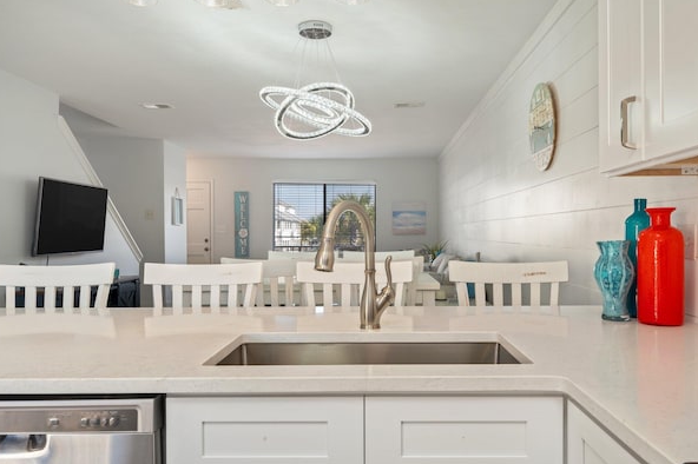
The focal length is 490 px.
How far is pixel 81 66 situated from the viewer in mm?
3882

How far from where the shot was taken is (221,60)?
12.3ft

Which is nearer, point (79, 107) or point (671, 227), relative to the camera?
point (671, 227)

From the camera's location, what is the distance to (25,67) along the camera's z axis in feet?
12.8

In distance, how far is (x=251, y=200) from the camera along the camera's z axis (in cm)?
857

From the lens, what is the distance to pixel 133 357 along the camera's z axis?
1031mm

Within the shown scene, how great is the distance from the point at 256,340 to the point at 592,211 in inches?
70.2

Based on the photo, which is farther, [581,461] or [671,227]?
[671,227]

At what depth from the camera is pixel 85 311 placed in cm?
168

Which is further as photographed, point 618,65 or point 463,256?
point 463,256

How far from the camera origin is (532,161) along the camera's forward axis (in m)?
3.25

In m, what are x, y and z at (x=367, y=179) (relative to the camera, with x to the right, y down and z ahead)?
(0.32, -0.92, 8.69)

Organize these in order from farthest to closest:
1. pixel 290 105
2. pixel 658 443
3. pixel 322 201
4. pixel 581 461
1. pixel 322 201
2. pixel 290 105
3. pixel 581 461
4. pixel 658 443

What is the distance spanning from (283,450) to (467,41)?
123 inches

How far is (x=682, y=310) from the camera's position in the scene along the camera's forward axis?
4.45 feet

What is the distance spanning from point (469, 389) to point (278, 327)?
2.14 feet

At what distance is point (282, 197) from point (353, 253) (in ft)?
17.2

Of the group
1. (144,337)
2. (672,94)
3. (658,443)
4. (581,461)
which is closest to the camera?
(658,443)

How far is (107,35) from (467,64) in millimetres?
2564

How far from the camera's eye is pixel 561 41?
2750mm

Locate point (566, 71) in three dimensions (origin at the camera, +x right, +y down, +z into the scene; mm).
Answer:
(1177, -871, 2685)

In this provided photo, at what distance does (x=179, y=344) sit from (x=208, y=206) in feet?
25.4

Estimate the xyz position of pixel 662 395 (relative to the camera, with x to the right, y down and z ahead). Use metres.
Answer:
(0.50, 0.26, 0.78)
